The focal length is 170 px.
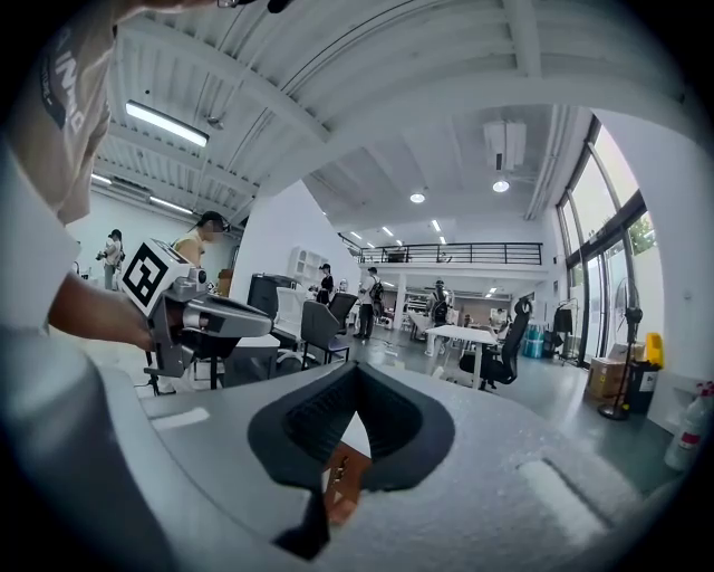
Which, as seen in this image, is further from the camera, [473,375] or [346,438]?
[473,375]

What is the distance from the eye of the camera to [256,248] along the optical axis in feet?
7.864

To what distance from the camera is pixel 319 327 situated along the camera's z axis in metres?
1.439

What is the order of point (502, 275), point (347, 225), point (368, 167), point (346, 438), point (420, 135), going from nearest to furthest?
point (346, 438) → point (420, 135) → point (502, 275) → point (368, 167) → point (347, 225)

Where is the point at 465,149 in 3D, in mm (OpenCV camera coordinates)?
(2960, -3695, 3473)

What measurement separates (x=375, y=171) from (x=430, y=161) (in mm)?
1920

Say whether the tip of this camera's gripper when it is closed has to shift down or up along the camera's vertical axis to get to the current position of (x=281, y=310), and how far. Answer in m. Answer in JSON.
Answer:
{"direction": "down", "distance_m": 0.250}

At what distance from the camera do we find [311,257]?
3.930m

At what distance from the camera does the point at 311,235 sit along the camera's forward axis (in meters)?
4.018

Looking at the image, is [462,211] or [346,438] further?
[462,211]

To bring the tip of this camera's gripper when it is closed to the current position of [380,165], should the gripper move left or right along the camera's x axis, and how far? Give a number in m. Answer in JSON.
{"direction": "right", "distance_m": 0.773}

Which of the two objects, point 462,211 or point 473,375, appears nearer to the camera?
point 473,375

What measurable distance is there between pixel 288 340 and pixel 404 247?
6.172 m

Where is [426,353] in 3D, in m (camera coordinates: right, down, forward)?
(1.407, 1.449, 3.204)

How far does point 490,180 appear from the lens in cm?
403.3

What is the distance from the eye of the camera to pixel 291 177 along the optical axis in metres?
1.902

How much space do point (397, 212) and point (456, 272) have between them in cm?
341.7

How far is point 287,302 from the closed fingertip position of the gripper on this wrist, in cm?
180.6

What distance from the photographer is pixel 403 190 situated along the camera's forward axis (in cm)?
597.6

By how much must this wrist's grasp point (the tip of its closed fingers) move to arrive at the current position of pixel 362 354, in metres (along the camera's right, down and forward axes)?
(0.069, 1.154, 2.624)

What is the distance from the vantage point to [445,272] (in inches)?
220.78

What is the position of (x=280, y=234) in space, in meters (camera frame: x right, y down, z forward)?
(-1.614, -1.020, 3.265)

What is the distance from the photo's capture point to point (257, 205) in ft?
7.579

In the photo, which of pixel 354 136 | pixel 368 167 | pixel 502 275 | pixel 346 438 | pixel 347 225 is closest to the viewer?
pixel 346 438

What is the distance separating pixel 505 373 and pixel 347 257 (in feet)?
15.527

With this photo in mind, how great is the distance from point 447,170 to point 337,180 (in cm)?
410.3

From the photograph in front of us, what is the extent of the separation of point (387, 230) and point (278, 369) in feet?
24.501
